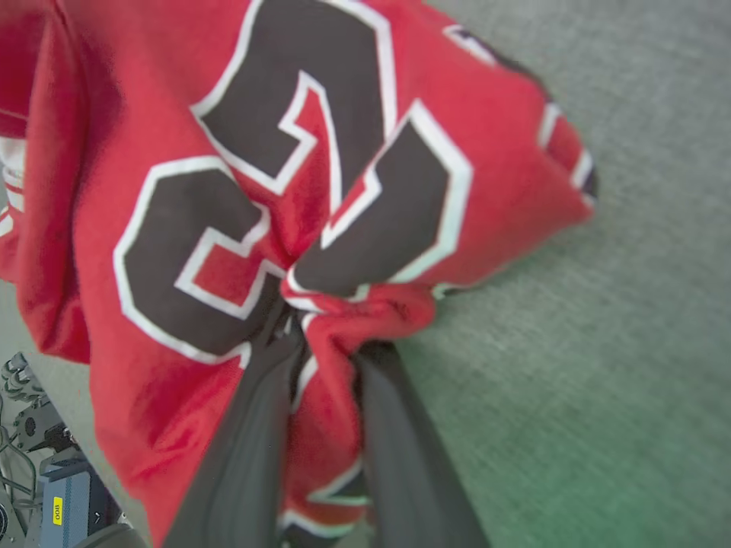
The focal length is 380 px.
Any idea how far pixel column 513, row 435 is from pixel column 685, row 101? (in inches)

3.0 in

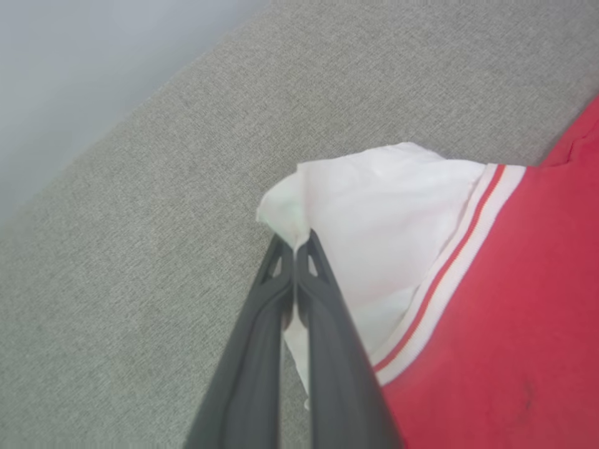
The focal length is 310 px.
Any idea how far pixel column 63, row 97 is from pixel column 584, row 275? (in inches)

19.0 in

